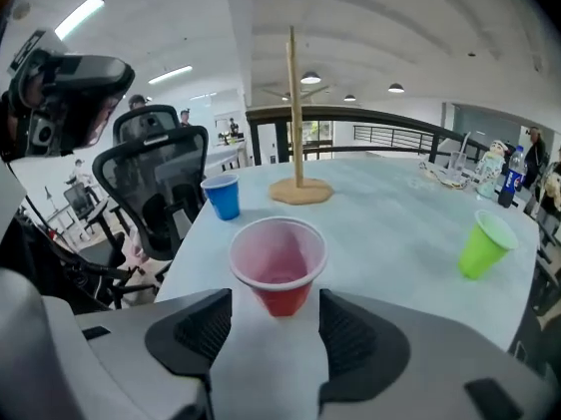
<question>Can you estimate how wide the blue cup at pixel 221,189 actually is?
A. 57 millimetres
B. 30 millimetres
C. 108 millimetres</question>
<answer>A. 57 millimetres</answer>
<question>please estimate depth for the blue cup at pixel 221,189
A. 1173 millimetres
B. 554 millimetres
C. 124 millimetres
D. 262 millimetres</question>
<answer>D. 262 millimetres</answer>
